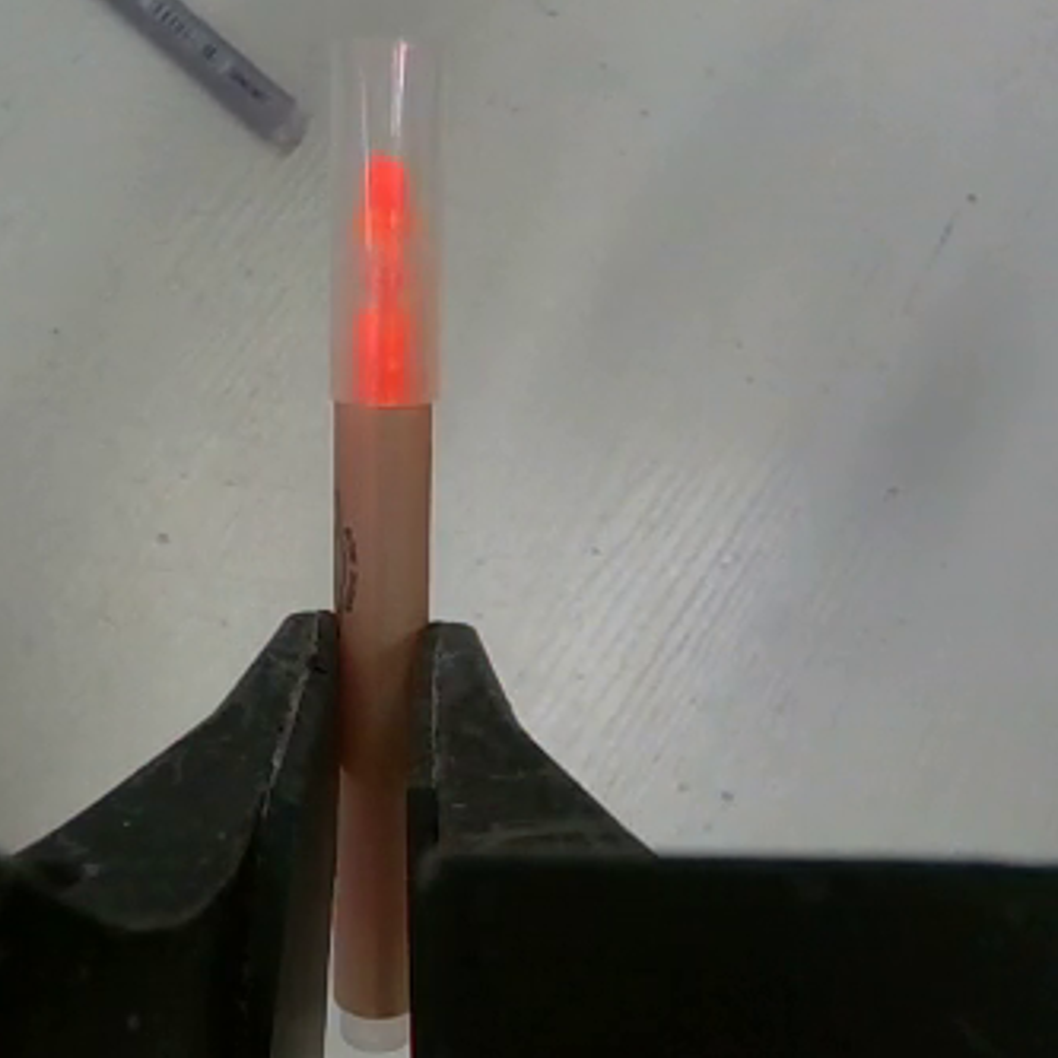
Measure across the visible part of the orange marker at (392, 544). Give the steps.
Actual size: about 1.0 cm
Opposite edges: (338, 544), (427, 544)
Size in pixels = 427 - 338 = 89 px
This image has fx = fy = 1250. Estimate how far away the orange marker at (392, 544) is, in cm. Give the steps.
Distance from the camera = focal length * actual size / size in pixels = 1250 * 1.0 / 89 = 14.0 cm
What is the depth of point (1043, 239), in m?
0.359
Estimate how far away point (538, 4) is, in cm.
34.6
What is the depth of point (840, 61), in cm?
35.7
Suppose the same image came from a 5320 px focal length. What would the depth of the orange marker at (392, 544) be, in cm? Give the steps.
Distance from the camera = focal length * actual size / size in pixels = 5320 * 1.0 / 89 = 59.8 cm
